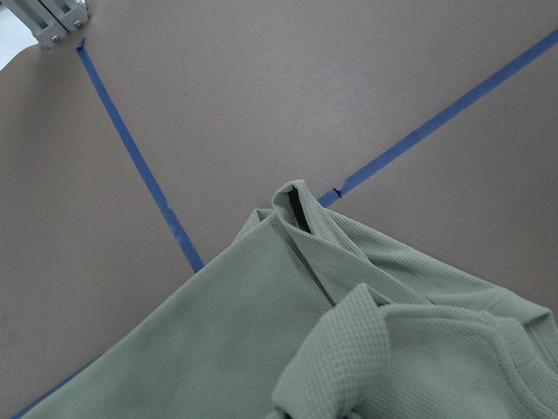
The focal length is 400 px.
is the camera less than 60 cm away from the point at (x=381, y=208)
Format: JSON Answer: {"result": true}
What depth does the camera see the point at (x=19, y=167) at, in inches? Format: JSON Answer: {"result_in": 16.8}
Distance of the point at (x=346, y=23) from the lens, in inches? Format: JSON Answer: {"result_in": 15.1}
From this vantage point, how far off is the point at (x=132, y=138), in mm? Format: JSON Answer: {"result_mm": 399}
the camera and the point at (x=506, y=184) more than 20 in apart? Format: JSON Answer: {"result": false}
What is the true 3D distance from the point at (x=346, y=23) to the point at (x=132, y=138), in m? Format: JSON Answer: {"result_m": 0.236}
